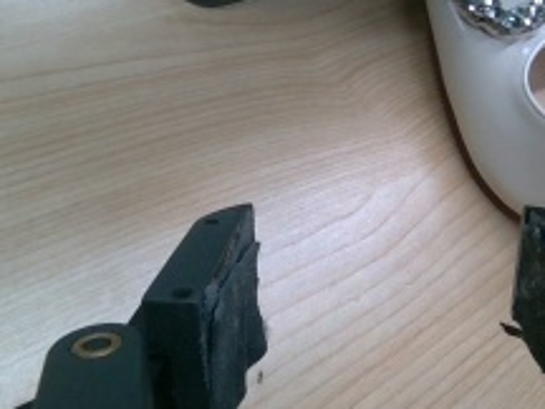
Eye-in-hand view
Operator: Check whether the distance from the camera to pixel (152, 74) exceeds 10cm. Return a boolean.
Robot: true
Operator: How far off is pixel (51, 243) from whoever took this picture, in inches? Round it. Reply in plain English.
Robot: In this image, the depth of pixel (51, 243) is roughly 6in.
